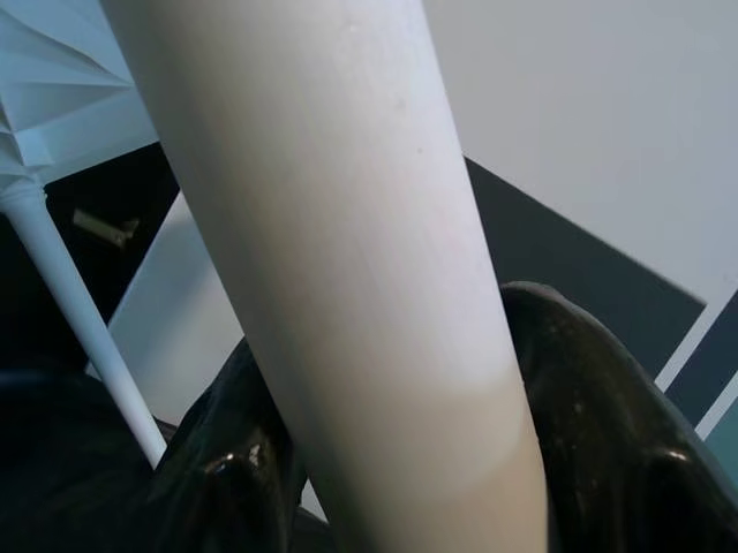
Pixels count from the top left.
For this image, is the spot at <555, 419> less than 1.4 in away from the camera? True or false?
false

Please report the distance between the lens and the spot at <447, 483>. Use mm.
I'd estimate 59 mm.

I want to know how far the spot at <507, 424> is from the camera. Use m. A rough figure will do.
Somewhere near 0.06 m.

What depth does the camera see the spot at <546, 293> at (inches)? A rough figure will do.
Maybe 3 in.

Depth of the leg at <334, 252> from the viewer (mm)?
Approximately 54 mm.

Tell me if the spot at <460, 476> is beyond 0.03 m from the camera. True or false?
true

